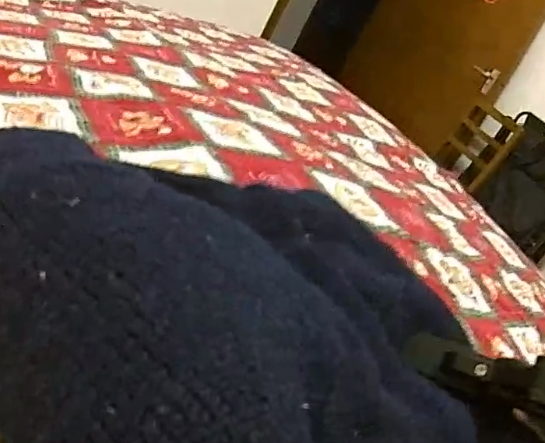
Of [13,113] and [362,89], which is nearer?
[13,113]

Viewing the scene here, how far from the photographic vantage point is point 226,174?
368 millimetres

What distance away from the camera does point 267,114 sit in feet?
1.973

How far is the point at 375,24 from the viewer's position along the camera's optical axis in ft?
9.073

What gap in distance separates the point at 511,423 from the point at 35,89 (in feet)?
1.394

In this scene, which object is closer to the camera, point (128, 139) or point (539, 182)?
point (128, 139)

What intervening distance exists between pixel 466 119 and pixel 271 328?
2459 millimetres

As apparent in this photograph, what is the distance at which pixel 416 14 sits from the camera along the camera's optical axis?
2517 mm

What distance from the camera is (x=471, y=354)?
0.613ft

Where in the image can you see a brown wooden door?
(444, 15)

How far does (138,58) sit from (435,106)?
212.2cm

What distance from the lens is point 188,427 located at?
0.228 ft

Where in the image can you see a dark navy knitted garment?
(156, 381)

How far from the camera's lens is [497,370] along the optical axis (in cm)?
17.4

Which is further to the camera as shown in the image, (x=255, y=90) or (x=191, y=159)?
(x=255, y=90)

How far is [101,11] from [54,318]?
0.912 m

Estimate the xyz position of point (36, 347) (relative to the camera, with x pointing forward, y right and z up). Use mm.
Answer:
(78, -43, -22)

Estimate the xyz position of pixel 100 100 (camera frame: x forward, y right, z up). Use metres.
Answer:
(0.411, -0.150, 0.118)

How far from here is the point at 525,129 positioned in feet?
6.695
